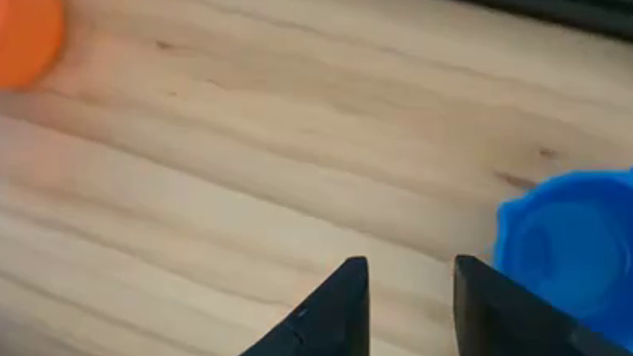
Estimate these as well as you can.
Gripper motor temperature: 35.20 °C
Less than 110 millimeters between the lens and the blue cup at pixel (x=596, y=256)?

No.

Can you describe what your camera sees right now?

I'm looking down at a pale wooden surface with darker grain lines and a few small knots. A blue, cup-like container is at the right, part of an orange object shows in the top left corner, and a dark edge runs along the top right. Two dark gripper fingers reach in from the bottom.

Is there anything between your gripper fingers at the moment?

No, the fingers are open with nothing held between them.

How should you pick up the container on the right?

Grip its rim gently and keep it level.

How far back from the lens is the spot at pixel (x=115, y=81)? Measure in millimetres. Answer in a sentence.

The camera is 326 millimeters from the spot at pixel (x=115, y=81).

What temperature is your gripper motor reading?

My gripper motor is reading 35.20 °C.

